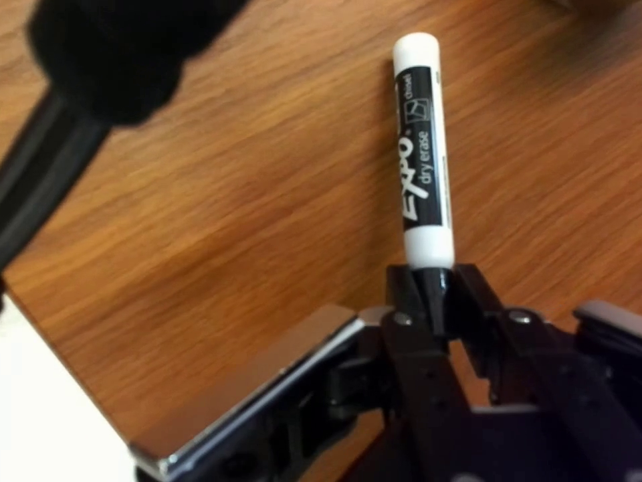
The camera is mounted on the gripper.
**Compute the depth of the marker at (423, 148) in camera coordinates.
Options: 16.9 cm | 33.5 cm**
16.9 cm

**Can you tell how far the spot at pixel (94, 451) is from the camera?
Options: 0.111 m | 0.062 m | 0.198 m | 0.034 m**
0.198 m

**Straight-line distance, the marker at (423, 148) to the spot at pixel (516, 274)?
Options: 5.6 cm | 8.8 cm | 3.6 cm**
8.8 cm

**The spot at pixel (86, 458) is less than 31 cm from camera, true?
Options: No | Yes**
Yes

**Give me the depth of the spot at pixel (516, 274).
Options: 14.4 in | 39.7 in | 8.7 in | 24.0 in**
8.7 in

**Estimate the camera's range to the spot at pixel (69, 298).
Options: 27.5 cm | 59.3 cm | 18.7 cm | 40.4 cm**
18.7 cm

